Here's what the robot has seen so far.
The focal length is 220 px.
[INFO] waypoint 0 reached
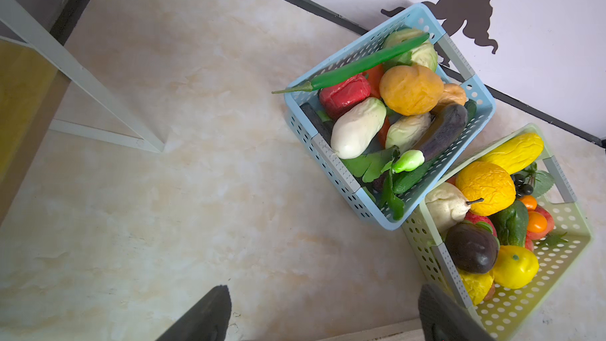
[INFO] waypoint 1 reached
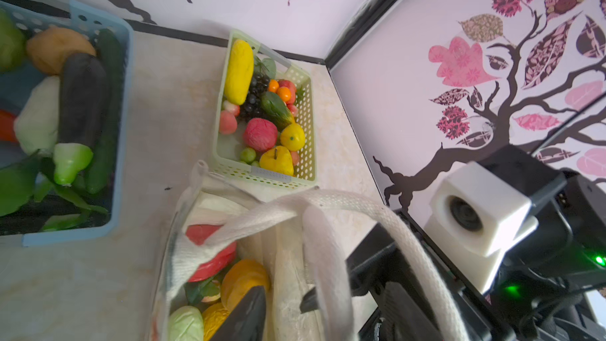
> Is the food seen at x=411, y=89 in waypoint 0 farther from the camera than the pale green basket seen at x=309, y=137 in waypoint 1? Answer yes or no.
no
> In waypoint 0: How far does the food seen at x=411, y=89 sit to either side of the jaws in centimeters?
12.4 centimeters to the right
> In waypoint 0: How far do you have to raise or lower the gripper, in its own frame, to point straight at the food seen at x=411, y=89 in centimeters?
4.5 centimeters up
